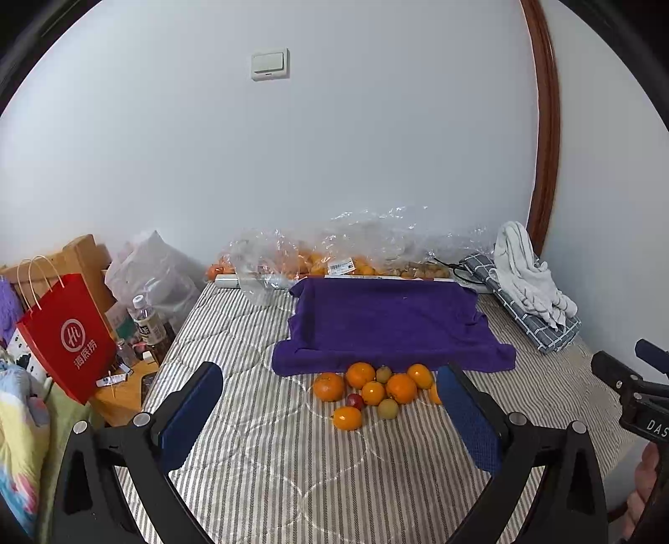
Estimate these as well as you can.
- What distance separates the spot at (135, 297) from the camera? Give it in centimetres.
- Around 45.0 centimetres.
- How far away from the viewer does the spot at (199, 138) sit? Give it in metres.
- Around 0.491 metres.
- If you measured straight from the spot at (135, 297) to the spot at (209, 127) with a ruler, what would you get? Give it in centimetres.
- Around 43.2 centimetres.
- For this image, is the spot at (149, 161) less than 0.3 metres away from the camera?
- Nope.
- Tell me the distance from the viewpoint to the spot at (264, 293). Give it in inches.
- Around 21.1 inches.
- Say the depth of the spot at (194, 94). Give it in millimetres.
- Around 425 millimetres.
